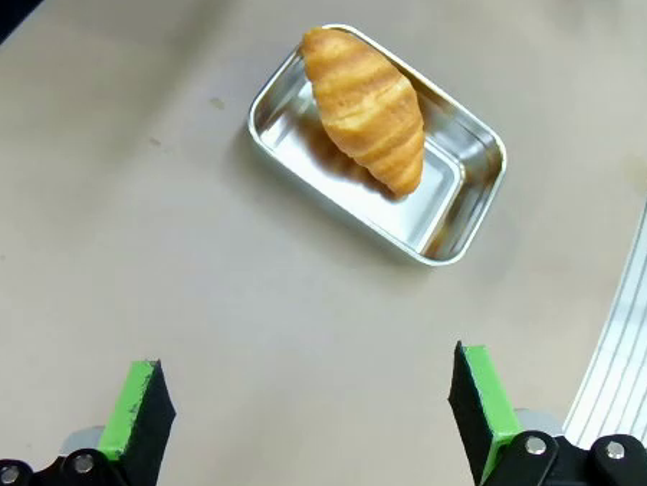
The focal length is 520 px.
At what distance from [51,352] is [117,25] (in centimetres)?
27.1

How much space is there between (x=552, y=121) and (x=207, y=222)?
1.151 ft

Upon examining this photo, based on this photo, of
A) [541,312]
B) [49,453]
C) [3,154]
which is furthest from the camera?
[541,312]

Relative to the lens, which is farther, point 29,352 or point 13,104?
point 13,104

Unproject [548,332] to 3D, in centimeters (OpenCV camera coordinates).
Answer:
(20.3, 8.2, 43.8)

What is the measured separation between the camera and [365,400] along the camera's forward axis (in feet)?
1.27

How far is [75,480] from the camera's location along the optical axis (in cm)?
8.8

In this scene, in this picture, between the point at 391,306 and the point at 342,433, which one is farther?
the point at 391,306

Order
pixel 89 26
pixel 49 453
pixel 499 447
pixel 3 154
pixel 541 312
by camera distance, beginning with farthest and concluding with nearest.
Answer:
pixel 541 312, pixel 89 26, pixel 3 154, pixel 49 453, pixel 499 447

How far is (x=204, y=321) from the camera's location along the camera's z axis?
14.50 inches

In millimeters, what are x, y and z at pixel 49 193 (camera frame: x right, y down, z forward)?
(-205, -35, 354)

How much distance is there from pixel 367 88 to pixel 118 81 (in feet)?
0.65

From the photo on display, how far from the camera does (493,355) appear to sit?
42.1 centimetres

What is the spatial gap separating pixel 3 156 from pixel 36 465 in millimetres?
236

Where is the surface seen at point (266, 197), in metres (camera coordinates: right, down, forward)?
(-0.043, -0.034, 0.396)

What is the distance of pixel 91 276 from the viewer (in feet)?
1.16

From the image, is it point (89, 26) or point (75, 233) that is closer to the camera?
point (75, 233)

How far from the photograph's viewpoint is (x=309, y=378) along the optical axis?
1.246 ft

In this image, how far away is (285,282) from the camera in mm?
388

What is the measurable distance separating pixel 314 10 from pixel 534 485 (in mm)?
438

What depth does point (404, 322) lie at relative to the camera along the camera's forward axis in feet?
1.33

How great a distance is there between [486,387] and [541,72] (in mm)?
471

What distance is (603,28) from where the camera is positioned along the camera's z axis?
21.22 inches
